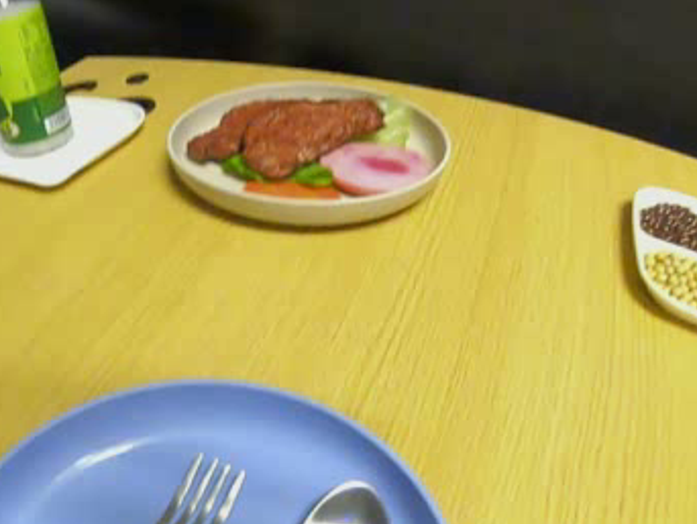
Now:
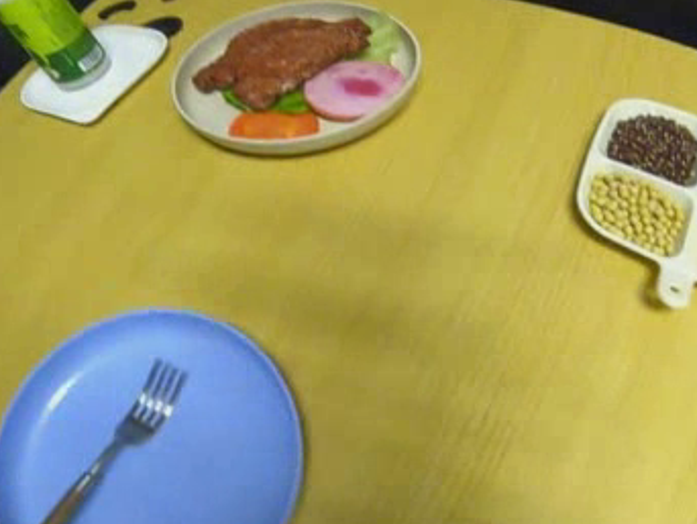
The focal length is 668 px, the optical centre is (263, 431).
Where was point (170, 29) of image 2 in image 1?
[144, 105]
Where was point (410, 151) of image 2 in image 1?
[451, 228]
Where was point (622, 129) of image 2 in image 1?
[650, 214]
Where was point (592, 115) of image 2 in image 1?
[616, 201]
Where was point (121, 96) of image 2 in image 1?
[92, 163]
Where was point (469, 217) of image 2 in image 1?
[534, 292]
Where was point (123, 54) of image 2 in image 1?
[92, 122]
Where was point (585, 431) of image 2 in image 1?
out of view
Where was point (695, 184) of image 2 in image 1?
out of view
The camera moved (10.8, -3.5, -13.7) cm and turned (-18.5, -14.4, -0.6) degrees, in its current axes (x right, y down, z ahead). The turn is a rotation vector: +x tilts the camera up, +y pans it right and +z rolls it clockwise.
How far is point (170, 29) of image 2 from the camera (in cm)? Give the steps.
Match in image 1: (144, 105)
Lens distortion: too large to triangulate
Estimated depth ≈ 54.6 cm
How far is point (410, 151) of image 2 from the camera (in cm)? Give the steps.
Match in image 1: (451, 228)
Lens distortion: too large to triangulate
Estimated depth ≈ 43.3 cm
